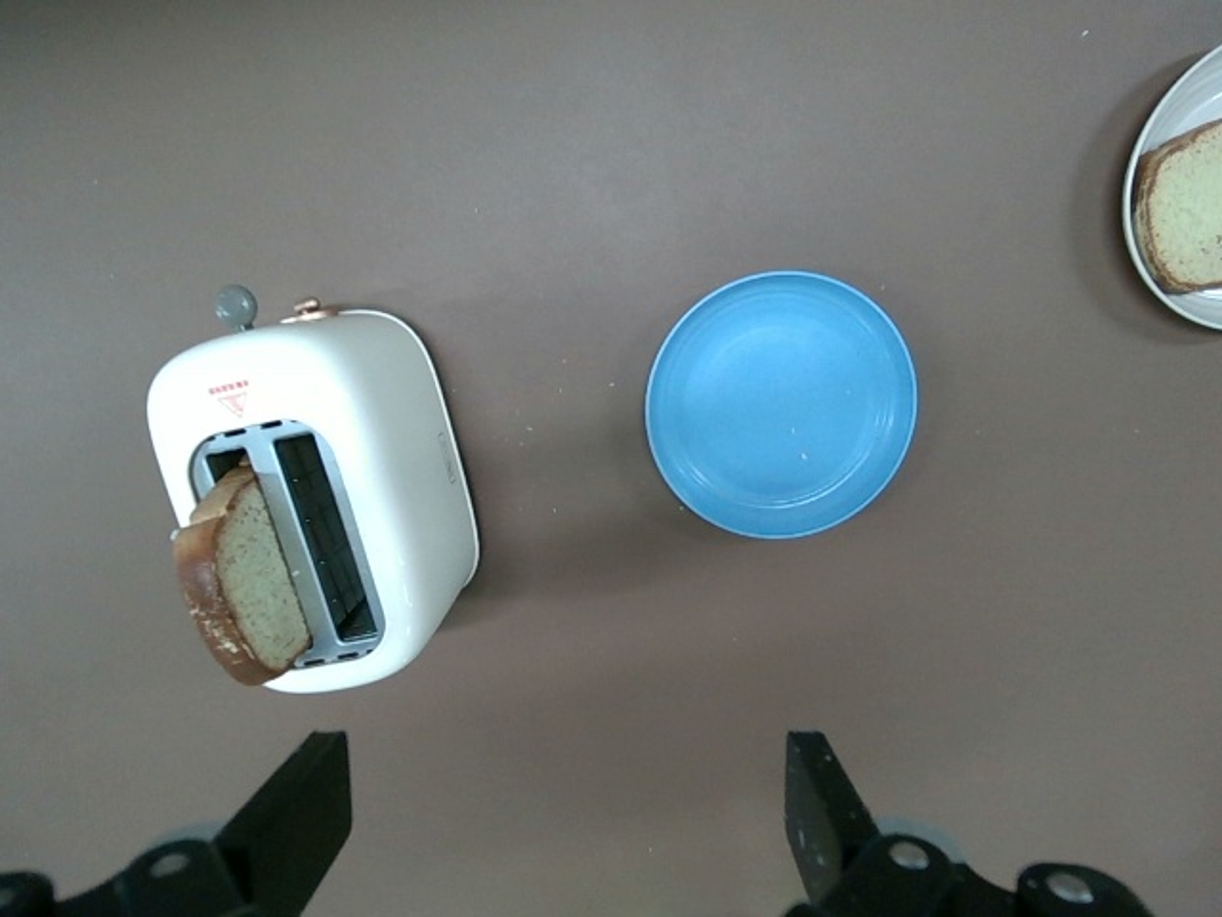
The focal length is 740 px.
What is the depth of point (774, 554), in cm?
59.3
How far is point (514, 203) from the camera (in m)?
0.533
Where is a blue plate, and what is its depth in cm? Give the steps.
Location: (783, 383)
Opposite edges: (646, 405), (915, 405)
Apparent size = 915 - 646 = 269 px
True size: about 19.7 cm
Distance from the camera = focal length * true size / apparent size = 740 * 19.7 / 269 = 54.2 cm
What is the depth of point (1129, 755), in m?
0.628
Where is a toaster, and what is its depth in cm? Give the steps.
Location: (325, 400)
Opposite edges: (269, 324), (376, 679)
Apparent size = sqrt((376 - 269)^2 + (679 - 324)^2) = 371 px
True size: about 21.8 cm
Distance from the camera = focal length * true size / apparent size = 740 * 21.8 / 371 = 43.5 cm
